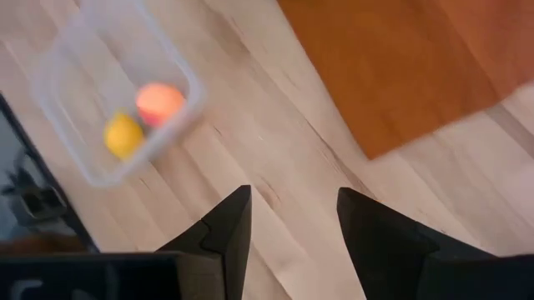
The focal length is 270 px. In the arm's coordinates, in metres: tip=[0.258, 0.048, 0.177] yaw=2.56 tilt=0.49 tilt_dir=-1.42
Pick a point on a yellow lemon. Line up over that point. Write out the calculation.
Yellow lemon: at (123, 132)
Going straight down, the gripper lands at: (334, 170)
Error right in the image ~ -0.234 m
Error up in the image ~ 0.043 m
Image right, in the arm's axes = (cos(yaw), sin(yaw)) = (cos(2.56), sin(2.56)) = (-0.836, 0.549)
Image up, in the arm's axes = (-sin(yaw), cos(yaw)) = (-0.549, -0.836)
Move = error right * image right + error up * image up = -0.234 * (-0.836, 0.549) + 0.043 * (-0.549, -0.836) = (0.172, -0.164) m
Goal = tip + move = (0.258, 0.048) + (0.172, -0.164) = (0.430, -0.116) m
Length of the move = sqrt(0.172**2 + (-0.164)**2) = 0.238 m
Lined up before the move (within 0.02 m)? 0.238 >= 0.02, so no
